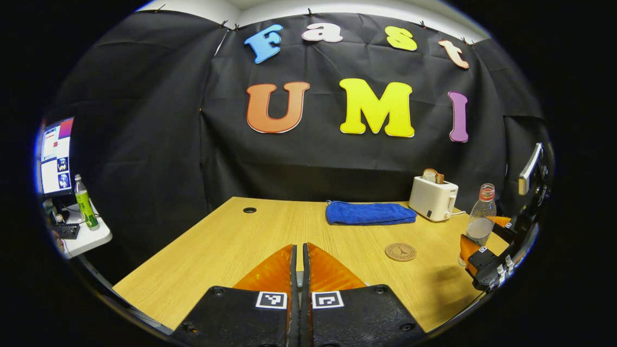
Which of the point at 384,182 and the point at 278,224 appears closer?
the point at 278,224

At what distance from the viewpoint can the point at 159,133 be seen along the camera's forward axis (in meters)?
0.550

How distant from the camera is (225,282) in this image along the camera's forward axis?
0.244m

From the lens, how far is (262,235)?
1.492 feet

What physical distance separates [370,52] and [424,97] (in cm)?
38.1

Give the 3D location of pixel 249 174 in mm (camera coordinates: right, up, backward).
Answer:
(-276, -4, -777)

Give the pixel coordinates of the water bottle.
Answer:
(479,221)

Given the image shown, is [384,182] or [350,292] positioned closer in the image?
[350,292]

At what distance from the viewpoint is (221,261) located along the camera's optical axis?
1.022 feet

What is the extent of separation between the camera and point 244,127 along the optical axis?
2.475 feet

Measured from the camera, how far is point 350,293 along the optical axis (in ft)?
0.221

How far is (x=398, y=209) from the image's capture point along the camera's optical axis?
590 mm

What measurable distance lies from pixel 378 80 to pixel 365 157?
17.15 inches

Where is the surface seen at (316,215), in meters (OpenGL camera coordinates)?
(0.031, -0.177, -0.617)

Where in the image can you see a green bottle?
(86, 203)

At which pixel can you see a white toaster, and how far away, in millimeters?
(433,200), 522 millimeters

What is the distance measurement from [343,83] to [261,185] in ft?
2.172

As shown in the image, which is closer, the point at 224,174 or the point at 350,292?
the point at 350,292

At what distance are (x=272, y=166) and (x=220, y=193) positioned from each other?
336mm

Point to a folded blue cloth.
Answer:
[369,213]

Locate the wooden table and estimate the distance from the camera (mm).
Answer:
[227, 241], 398 mm

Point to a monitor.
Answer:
(55, 157)

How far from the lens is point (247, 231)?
46.7 centimetres
